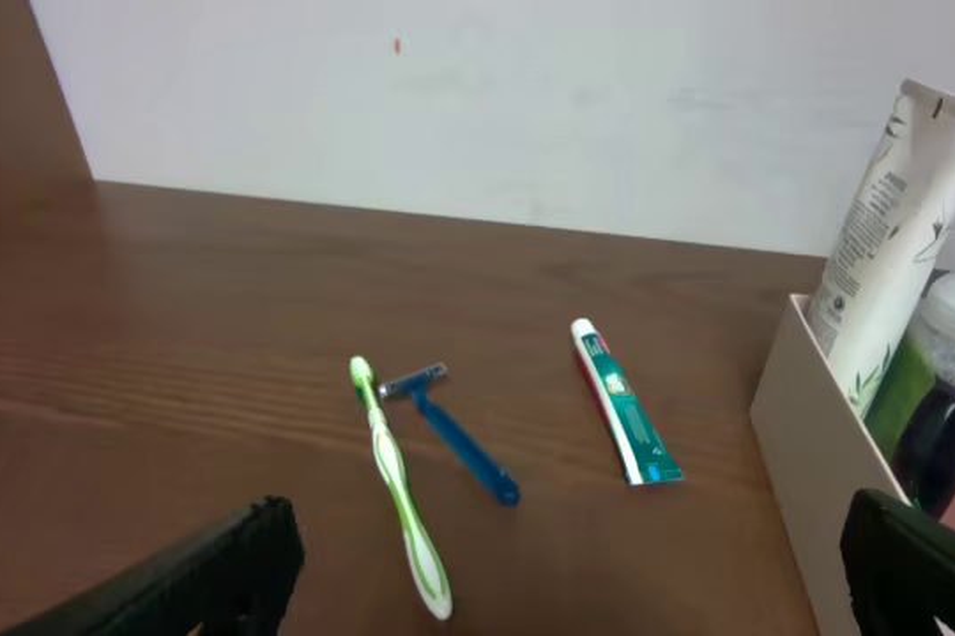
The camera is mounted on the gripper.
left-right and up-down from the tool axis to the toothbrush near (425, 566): 6 centimetres to the left / 14 centimetres down
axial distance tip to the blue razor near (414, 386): 24 centimetres
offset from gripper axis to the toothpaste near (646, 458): 5 centimetres to the right / 14 centimetres down
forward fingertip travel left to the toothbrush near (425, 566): 11 centimetres
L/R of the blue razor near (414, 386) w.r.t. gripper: left
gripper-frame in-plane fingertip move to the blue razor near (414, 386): 9 centimetres to the left / 13 centimetres down
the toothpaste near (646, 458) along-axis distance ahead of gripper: 19 centimetres
